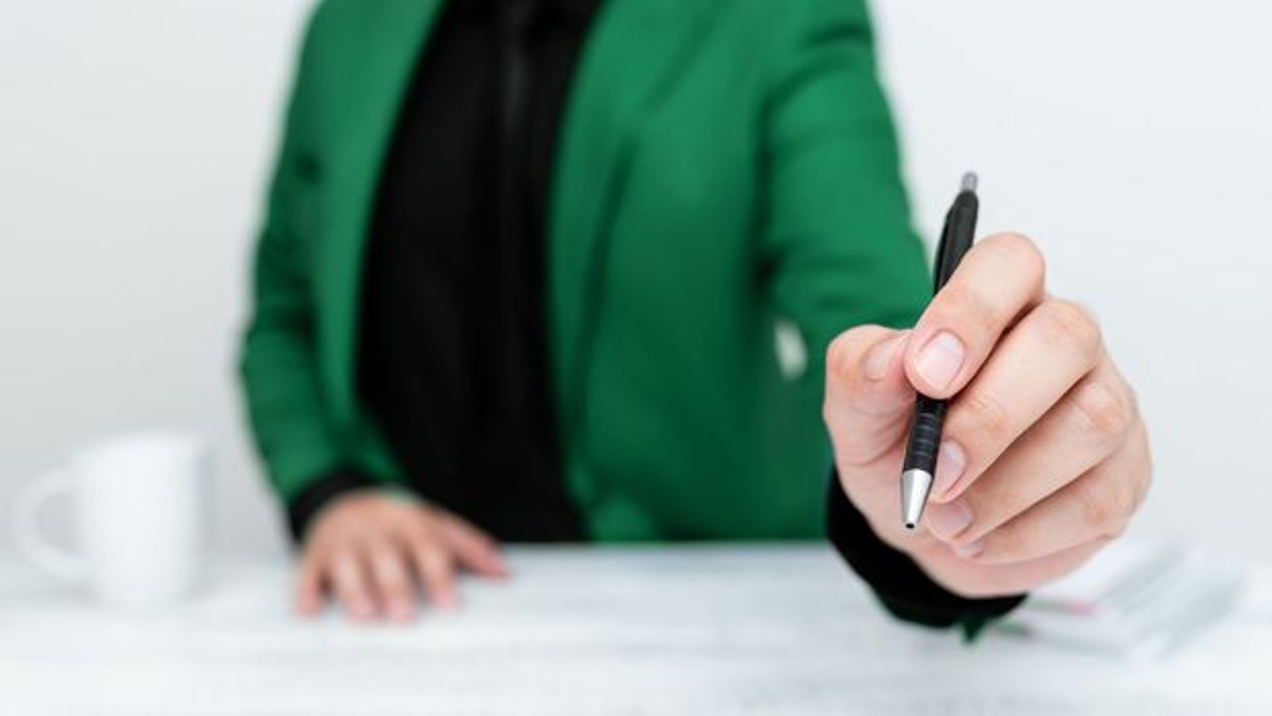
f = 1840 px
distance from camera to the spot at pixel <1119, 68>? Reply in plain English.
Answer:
Approximately 1.37 metres.
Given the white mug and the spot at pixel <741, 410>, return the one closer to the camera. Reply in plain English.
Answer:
It's the white mug.
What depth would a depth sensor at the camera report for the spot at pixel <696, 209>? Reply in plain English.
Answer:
Roughly 1.28 metres from the viewpoint.
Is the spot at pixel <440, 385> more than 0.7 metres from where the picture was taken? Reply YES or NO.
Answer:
YES
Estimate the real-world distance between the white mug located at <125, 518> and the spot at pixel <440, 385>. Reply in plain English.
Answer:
Somewhere around 0.34 metres.
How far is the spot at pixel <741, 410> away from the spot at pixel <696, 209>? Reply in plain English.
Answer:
Estimated: 0.18 metres.
